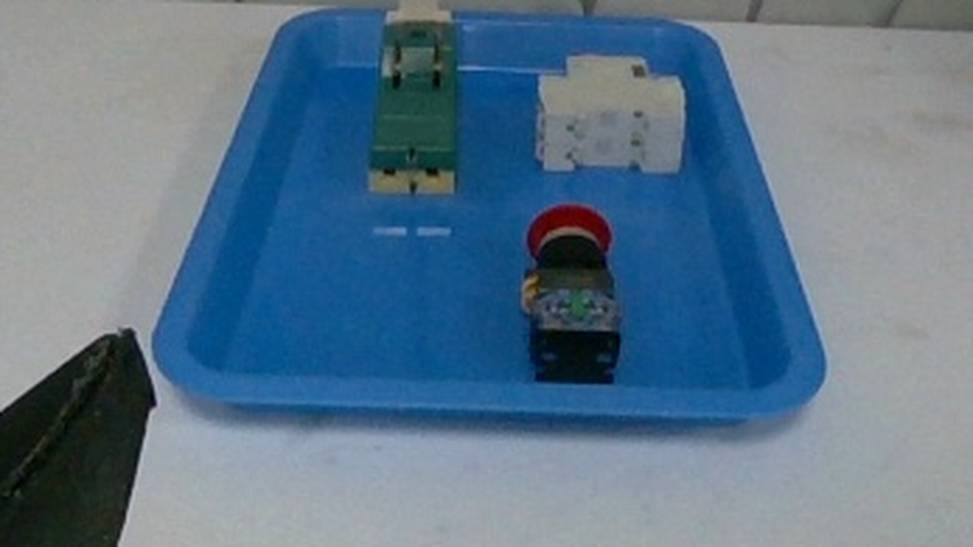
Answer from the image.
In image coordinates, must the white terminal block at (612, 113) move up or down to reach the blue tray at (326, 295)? down
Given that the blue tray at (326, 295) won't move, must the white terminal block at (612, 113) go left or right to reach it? left
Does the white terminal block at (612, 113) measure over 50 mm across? yes
